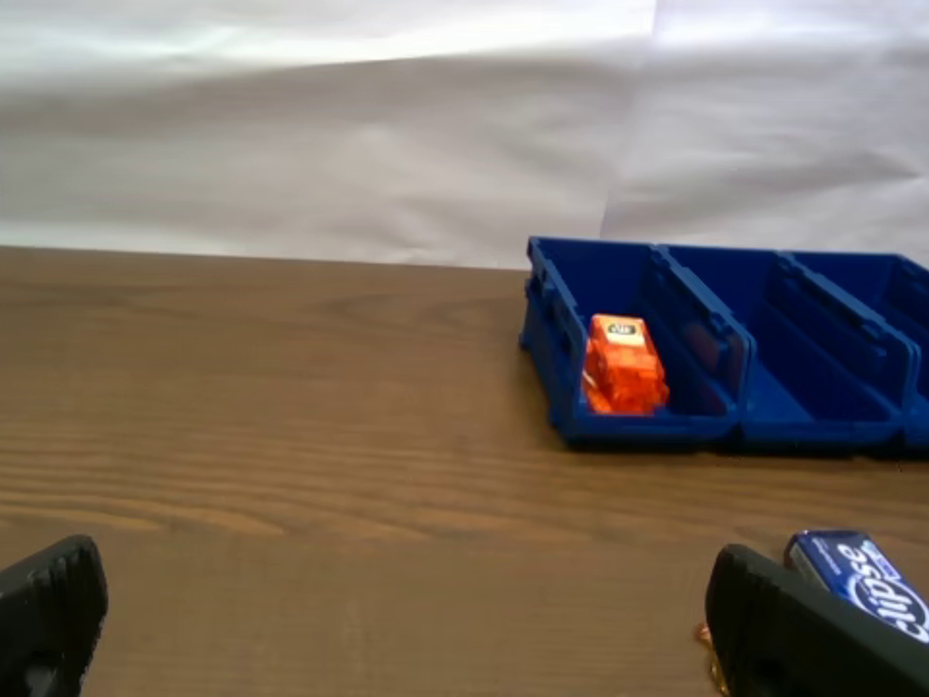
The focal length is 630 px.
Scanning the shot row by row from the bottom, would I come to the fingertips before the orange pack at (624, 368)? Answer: yes
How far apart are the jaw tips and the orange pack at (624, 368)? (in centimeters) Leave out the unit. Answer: 33.2
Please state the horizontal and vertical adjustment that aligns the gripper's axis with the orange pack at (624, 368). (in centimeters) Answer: right by 12.7 / down by 11.3
